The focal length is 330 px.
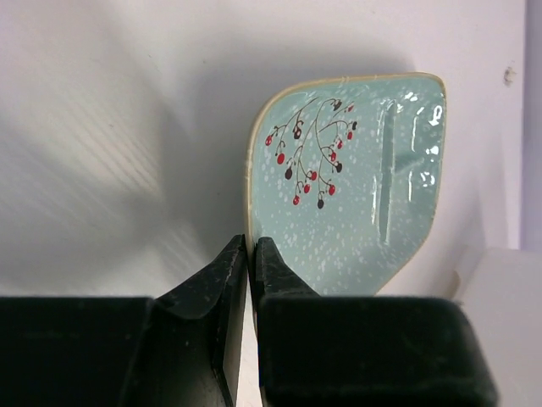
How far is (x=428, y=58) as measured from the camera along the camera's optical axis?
0.886ft

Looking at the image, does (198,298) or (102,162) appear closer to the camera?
(198,298)

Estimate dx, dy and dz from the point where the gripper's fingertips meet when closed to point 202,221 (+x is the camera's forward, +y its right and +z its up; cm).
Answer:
(1.4, -2.5, 0.9)

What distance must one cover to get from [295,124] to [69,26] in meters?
0.094

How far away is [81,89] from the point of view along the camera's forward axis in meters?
0.116

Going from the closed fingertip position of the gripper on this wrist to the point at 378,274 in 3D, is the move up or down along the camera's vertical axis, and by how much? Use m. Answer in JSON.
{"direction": "down", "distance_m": 0.029}

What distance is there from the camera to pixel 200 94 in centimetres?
14.6

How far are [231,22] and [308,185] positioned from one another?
84 mm

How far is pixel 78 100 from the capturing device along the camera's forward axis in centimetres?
11.6

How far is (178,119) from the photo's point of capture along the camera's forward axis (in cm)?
14.3

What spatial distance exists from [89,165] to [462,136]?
356 mm

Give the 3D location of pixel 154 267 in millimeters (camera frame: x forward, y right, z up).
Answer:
(154, -51, -28)

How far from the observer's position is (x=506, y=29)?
35.8cm

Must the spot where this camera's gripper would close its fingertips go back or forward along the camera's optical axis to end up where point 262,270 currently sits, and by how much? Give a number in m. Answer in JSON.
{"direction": "back", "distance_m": 0.049}

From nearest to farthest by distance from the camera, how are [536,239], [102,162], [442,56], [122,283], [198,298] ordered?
[198,298], [102,162], [122,283], [442,56], [536,239]

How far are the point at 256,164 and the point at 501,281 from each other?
36.9cm

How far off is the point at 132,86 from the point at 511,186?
0.565 metres

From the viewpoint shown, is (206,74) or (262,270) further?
(206,74)

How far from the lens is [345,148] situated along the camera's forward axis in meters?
0.182

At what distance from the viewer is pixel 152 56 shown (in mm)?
129

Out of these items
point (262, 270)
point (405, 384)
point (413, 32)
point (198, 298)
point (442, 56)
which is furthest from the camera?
point (442, 56)

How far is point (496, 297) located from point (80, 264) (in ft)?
1.344

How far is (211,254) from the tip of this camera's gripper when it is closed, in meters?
0.033

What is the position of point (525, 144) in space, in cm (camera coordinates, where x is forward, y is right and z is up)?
(48.8, 38.7, 9.2)

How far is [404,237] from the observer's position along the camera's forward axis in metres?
0.235

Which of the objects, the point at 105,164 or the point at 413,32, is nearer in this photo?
the point at 105,164

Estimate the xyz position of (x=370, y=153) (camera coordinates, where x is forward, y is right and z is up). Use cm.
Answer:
(19.7, 6.3, 3.2)
